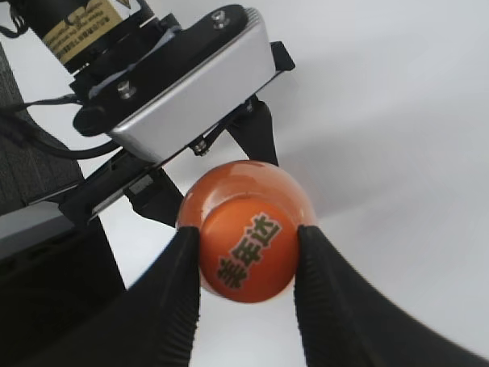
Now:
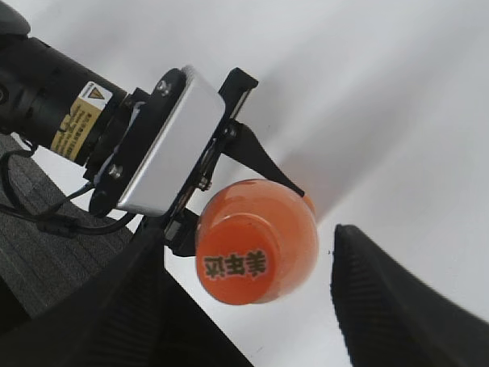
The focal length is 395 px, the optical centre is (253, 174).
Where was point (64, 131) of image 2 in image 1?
[71, 24]
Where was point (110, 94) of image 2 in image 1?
[139, 7]
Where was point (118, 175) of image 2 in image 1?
[127, 96]
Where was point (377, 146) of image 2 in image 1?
[368, 182]
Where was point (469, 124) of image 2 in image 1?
[459, 195]
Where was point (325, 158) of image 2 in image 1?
[314, 173]
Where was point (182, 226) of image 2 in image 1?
[154, 185]
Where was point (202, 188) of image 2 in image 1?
[197, 152]
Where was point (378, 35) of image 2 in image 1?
[410, 76]
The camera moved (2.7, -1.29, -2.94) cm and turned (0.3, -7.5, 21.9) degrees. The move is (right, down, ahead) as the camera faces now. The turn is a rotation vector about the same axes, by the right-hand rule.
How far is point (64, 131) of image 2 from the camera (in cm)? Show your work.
Same point in image 1: (71, 24)
Lens distortion: small
Corrected for the turn = (71, 24) rotated by (-0.3, 7.5, -21.9) degrees = (91, 99)
Shift in y = 99 - 131 = -32 px
Pixels from centre = 99 - 174 = -75 px
Depth = (focal length * move down - pixels from centre * move ahead) / shift = (395 * (-1.29) - (-75) * (-2.94)) / (-32) = (-509.55 - 220.5) / (-32) = -730.05 / (-32) = 22.8 cm
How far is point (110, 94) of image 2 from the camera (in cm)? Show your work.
Same point in image 1: (139, 7)
Lens distortion: small
Corrected for the turn = (139, 7) rotated by (-0.3, 7.5, -21.9) degrees = (141, 58)
Shift in y = 58 - 94 = -36 px
Pixels from centre = 58 - 174 = -116 px
Depth = (focal length * move down - pixels from centre * move ahead) / shift = (395 * (-1.29) - (-116) * (-2.94)) / (-36) = (-509.55 - 341.04) / (-36) = -850.59 / (-36) = 23.6 cm
